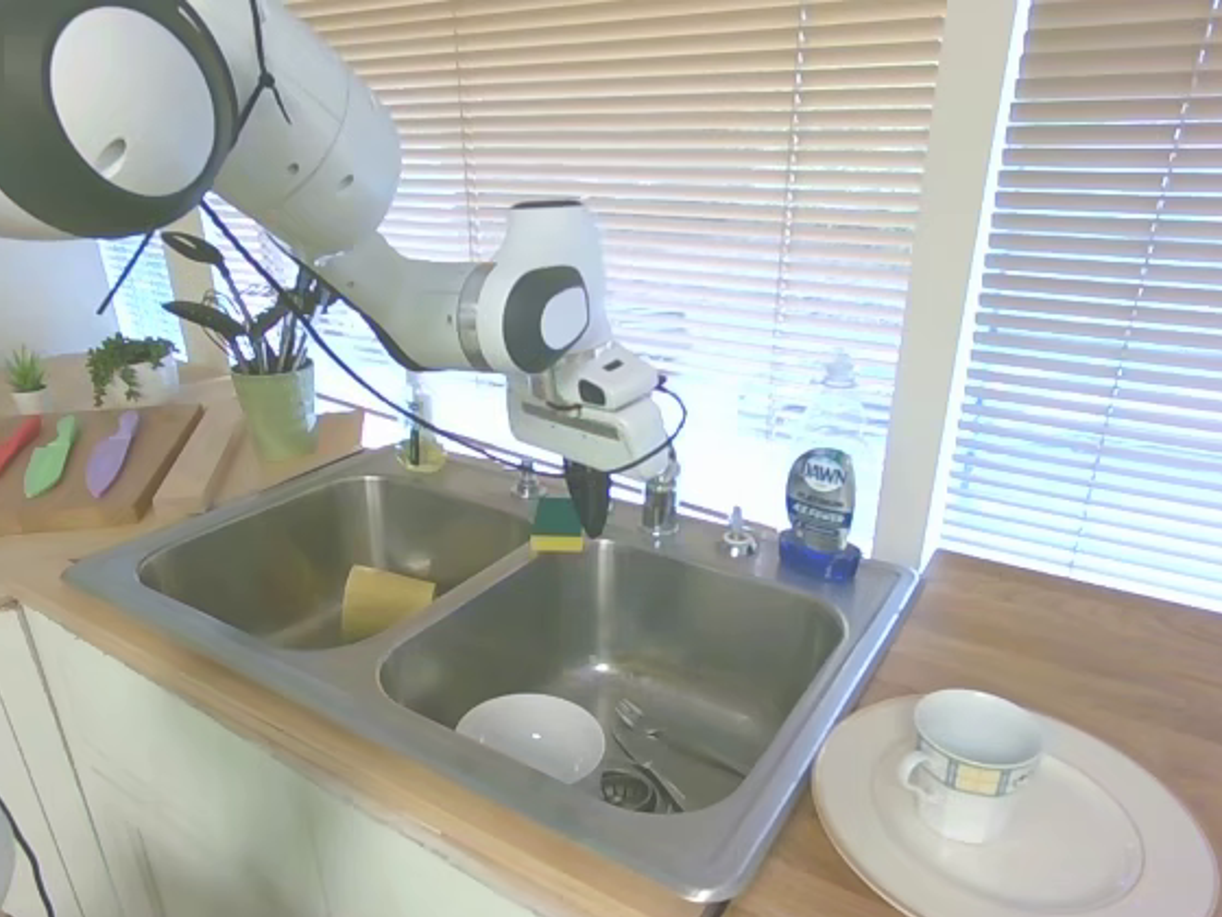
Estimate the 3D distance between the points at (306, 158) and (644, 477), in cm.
41.9
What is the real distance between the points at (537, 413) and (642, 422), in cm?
14.1
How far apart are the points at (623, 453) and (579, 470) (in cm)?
8.6
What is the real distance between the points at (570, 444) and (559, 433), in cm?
1.7
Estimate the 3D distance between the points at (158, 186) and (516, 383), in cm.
53.7
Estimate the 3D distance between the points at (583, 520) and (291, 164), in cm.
50.7
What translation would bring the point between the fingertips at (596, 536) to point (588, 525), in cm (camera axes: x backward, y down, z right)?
1.8, -1.2, -1.0
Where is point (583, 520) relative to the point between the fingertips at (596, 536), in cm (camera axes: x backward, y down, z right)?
1.5, -1.6, -1.4
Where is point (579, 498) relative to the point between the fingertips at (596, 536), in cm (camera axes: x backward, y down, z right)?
2.7, -3.9, -1.9
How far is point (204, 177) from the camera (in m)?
0.37
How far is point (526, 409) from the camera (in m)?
0.89
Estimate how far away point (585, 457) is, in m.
0.84
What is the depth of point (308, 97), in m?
0.46
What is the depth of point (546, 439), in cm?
88.1
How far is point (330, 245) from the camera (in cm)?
53.9
